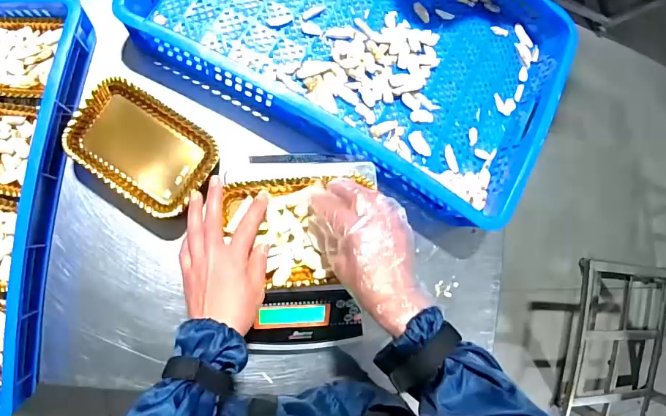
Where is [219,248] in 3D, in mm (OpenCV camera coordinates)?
(-113, 40, 440)

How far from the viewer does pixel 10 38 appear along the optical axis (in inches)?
19.41

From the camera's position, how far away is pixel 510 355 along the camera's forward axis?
1.50 metres

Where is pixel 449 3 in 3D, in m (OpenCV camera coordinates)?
(0.198, -0.341, 0.673)

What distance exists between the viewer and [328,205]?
47.6 centimetres

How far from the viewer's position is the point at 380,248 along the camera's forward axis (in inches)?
16.85

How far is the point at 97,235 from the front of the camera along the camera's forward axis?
0.55 metres

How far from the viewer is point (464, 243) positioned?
2.223 ft

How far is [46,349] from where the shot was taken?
54.3cm

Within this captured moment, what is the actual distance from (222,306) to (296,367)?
25.1cm

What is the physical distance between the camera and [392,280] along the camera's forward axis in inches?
16.68

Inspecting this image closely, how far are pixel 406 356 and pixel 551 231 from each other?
1406 millimetres

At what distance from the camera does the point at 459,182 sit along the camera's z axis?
2.127 ft

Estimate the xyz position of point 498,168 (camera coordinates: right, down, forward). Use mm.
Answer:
(253, -66, 657)
